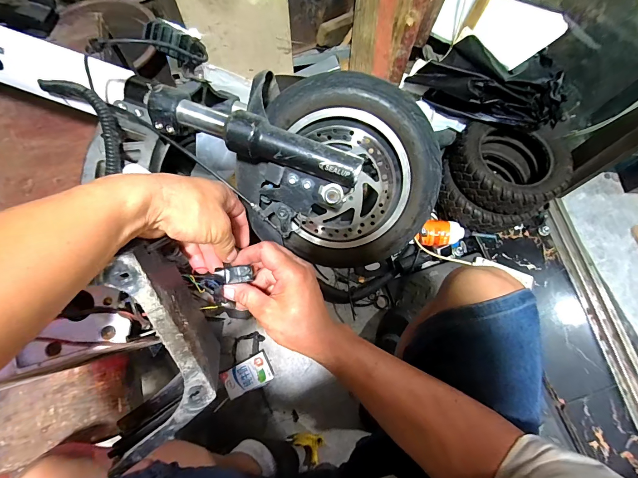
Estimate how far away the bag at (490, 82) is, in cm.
74.1
